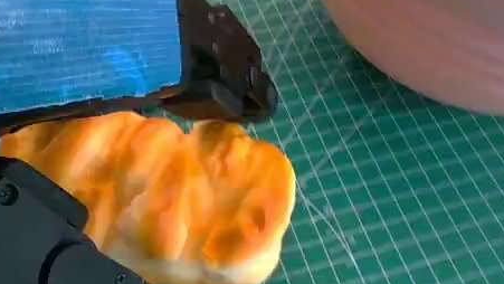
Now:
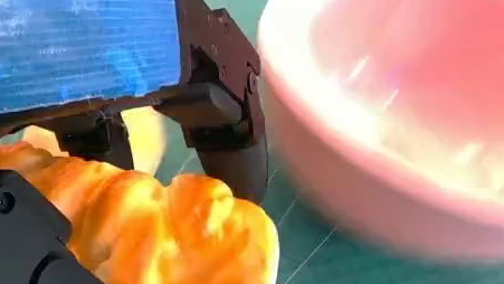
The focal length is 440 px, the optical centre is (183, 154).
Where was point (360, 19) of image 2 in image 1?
out of view
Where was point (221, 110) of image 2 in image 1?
on the gripper
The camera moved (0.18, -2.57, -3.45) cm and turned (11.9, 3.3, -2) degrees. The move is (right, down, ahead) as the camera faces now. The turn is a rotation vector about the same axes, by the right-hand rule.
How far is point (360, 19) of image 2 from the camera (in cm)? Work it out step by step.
Same point in image 1: out of view, so can't triangulate
Depth by eye ~ 28.8 cm
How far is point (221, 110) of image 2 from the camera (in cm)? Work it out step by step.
Same point in image 1: it moves with the camera, so can't triangulate
Depth by eye ~ 11.6 cm
